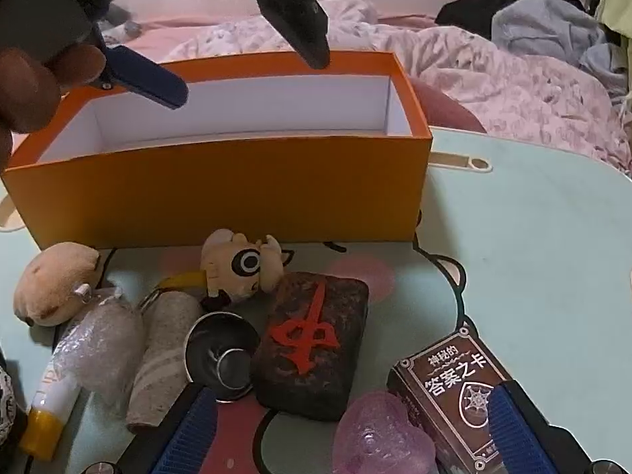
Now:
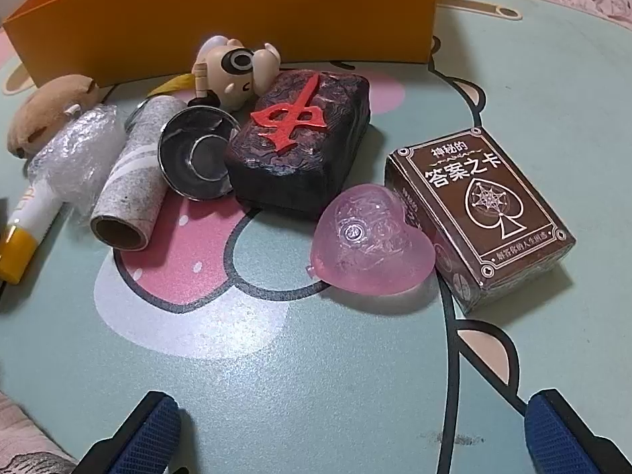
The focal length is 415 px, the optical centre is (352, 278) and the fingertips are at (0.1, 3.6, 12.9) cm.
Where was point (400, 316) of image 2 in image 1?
out of view
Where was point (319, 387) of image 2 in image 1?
out of view
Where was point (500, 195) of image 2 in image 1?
[486, 395]
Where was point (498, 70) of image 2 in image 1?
[475, 239]
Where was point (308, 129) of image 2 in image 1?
[324, 349]
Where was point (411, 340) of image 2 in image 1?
out of view
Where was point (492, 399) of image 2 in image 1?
out of view
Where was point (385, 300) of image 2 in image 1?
out of view
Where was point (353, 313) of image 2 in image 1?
out of view
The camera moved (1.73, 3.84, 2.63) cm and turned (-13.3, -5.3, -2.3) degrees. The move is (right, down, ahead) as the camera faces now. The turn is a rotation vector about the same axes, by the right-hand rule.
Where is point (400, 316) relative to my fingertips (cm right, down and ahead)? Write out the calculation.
Same point in image 1: out of view, so can't triangulate
Estimated depth ~ 12.6 cm
Right of the camera = (x - centre x) * depth / focal length = (400 - 352) * 12.6 / 415 = 1.5 cm
Down from the camera = (y - centre y) * depth / focal length = (316 - 278) * 12.6 / 415 = 1.2 cm
Offset = (right, down, depth) - fingertips = (1.5, 1.2, 12.6) - (0.1, 3.6, 12.9) = (1.4, -2.4, -0.3) cm
Would the fingertips close on that exact spot? no
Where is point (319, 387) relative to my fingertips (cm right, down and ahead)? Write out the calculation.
Same point in image 1: out of view, so can't triangulate
Estimated depth ~ 11.6 cm
Right of the camera = (x - centre x) * depth / focal length = (319 - 352) * 11.6 / 415 = -0.9 cm
Down from the camera = (y - centre y) * depth / focal length = (387 - 278) * 11.6 / 415 = 3.0 cm
Offset = (right, down, depth) - fingertips = (-0.9, 3.0, 11.6) - (0.1, 3.6, 12.9) = (-1.0, -0.6, -1.3) cm
Would the fingertips close on that exact spot? yes
